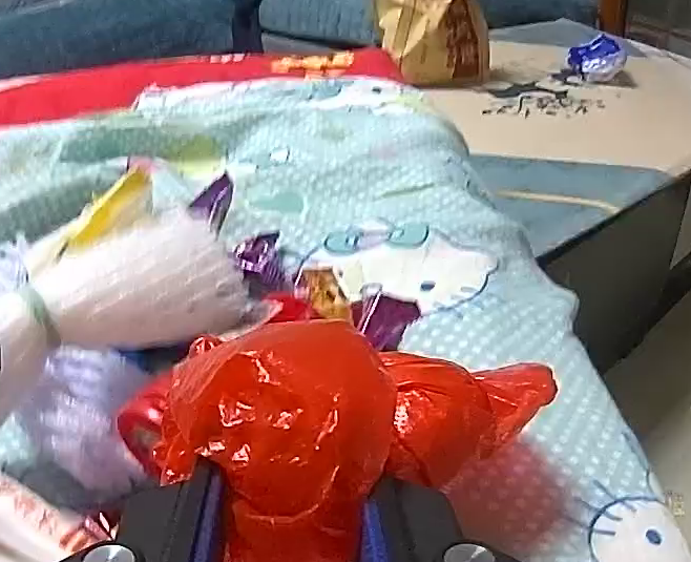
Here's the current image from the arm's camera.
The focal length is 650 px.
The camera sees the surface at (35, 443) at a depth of 20.8 centimeters.
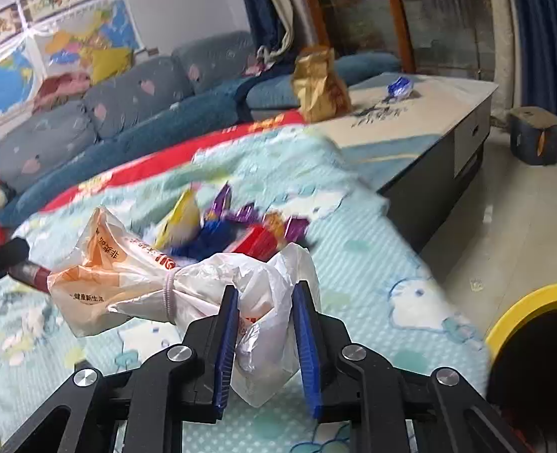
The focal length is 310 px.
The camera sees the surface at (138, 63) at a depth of 251.6 centimeters.
